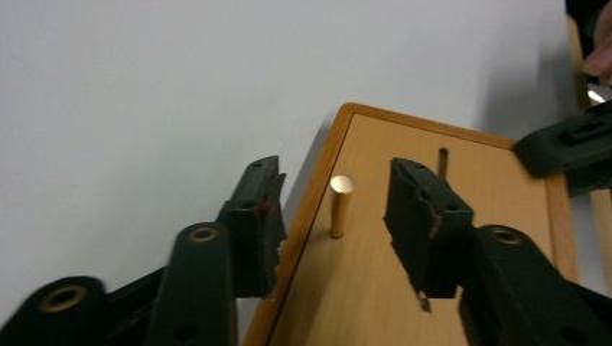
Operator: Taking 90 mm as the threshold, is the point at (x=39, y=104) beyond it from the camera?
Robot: yes
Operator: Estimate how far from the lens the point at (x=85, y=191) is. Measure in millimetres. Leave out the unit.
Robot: 154
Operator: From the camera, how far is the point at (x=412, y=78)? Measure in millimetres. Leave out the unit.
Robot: 242
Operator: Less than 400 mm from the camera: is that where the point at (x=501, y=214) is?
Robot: yes
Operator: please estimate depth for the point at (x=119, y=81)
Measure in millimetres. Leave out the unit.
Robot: 192
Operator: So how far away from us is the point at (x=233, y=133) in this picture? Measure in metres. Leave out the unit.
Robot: 0.187
